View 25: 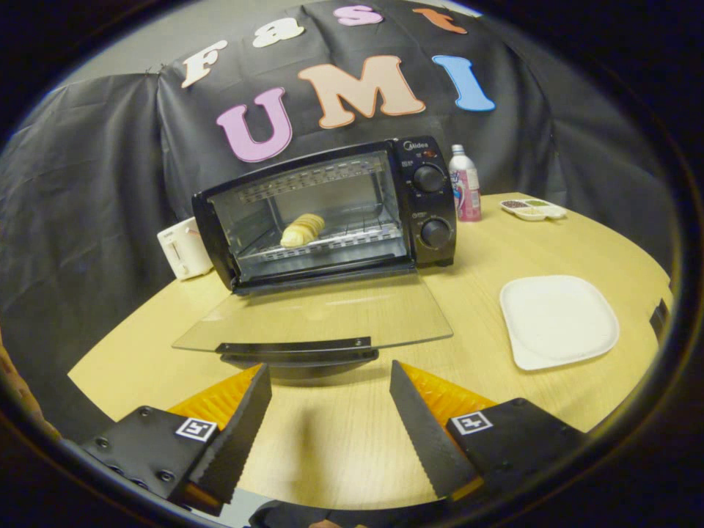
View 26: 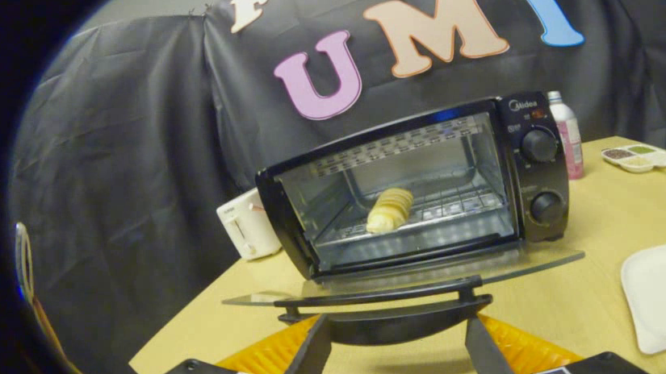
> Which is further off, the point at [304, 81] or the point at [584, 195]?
The point at [304, 81]
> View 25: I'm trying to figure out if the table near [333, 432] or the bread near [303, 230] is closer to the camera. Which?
The table
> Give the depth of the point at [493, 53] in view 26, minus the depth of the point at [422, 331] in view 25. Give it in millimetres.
332mm
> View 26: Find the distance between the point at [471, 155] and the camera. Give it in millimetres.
409mm
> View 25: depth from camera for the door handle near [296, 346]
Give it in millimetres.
163mm
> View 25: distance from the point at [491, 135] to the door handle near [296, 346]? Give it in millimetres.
918mm
